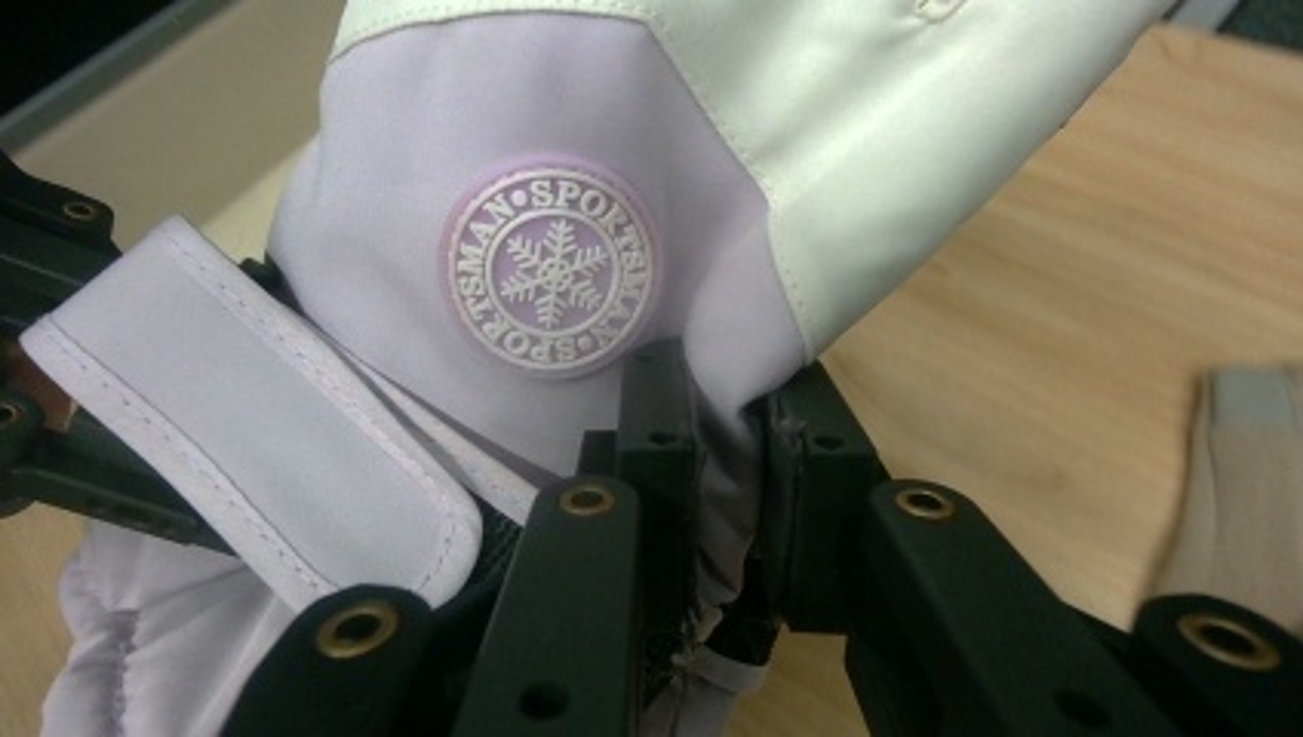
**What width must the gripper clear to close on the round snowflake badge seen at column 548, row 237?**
Looks like 2.6 cm.

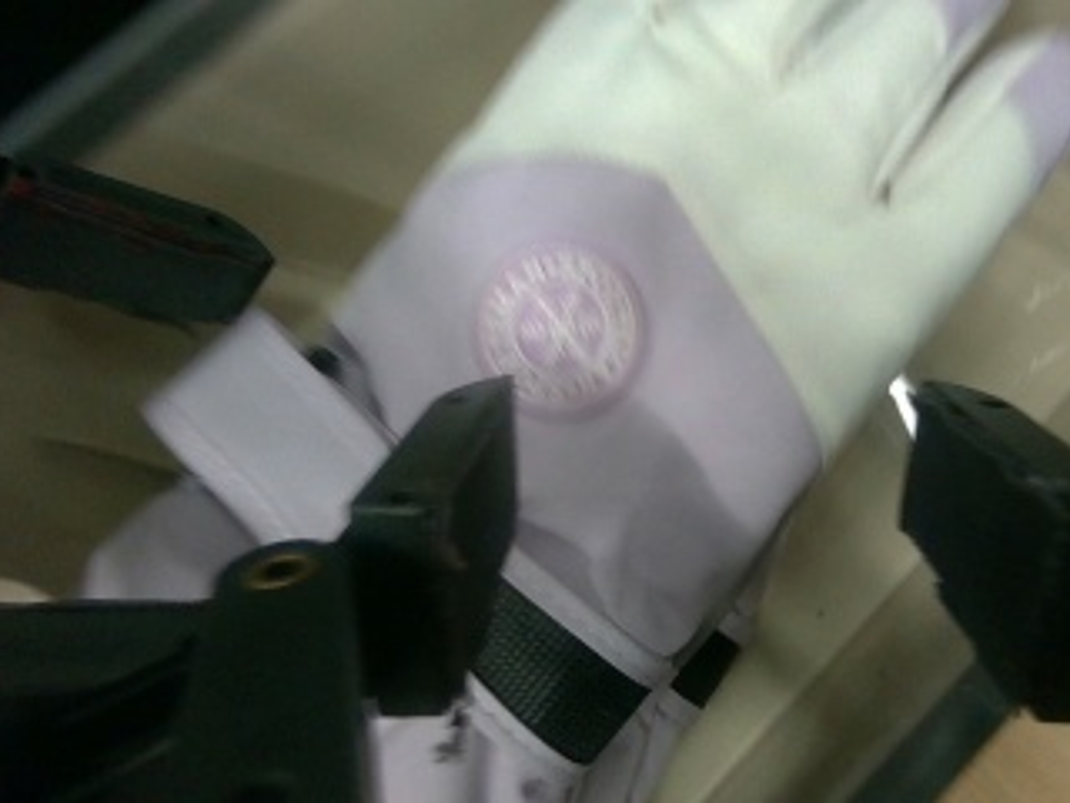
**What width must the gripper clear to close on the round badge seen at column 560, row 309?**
Looks like 2.8 cm.

